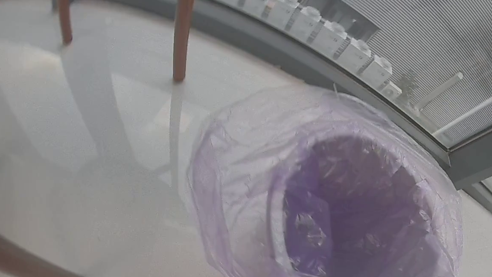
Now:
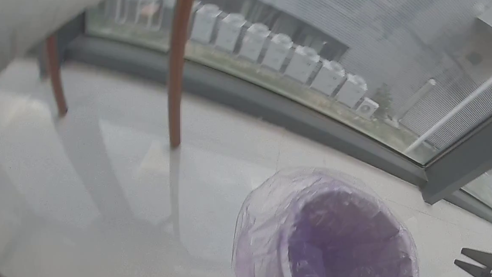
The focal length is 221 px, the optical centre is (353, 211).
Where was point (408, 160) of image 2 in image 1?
[433, 141]
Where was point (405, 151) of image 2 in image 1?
[430, 133]
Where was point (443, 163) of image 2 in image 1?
[471, 150]
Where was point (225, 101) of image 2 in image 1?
[242, 42]
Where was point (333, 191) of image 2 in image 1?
[353, 134]
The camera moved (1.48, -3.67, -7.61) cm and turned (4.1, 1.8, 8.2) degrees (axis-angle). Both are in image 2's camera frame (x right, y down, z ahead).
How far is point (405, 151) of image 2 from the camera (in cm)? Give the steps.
Same point in image 1: (430, 133)
Lens distortion: too large to triangulate
Estimated depth ≈ 87.8 cm
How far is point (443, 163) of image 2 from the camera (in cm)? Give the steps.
Same point in image 1: (471, 150)
Lens distortion: too large to triangulate
Estimated depth ≈ 87.7 cm
